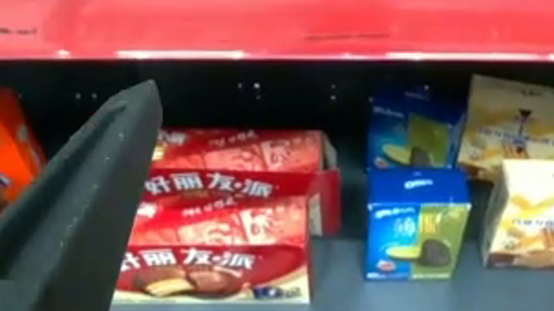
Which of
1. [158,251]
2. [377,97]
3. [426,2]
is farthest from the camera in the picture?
[377,97]

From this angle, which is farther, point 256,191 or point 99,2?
point 256,191

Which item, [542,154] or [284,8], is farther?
[542,154]

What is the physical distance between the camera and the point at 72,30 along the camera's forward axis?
13.30 inches

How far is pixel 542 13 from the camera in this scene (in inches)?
12.02

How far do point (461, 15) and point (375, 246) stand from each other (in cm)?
35.0

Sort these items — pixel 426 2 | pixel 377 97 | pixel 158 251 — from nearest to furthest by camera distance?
pixel 426 2, pixel 158 251, pixel 377 97

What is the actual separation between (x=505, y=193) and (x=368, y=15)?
0.328 meters

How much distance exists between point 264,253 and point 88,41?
306 millimetres

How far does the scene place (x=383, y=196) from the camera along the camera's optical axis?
571mm

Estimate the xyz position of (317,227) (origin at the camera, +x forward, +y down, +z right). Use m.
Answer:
(0.691, 0.082, 0.047)

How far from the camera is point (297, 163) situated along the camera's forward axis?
2.063 ft

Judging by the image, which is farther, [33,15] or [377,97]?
[377,97]

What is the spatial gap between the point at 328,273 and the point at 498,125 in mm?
254

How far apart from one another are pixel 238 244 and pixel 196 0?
0.306 m

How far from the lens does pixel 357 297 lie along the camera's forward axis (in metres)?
0.661

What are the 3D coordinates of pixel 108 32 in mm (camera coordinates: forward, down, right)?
(336, -67, -90)

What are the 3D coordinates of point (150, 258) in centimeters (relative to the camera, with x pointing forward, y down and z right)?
(60.4, 9.8, -11.9)

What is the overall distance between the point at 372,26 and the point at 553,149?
44.8 cm

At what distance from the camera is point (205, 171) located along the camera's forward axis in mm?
640

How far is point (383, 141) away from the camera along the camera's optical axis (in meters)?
0.706

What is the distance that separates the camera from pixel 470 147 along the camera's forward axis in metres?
0.685

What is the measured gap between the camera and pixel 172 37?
332 mm
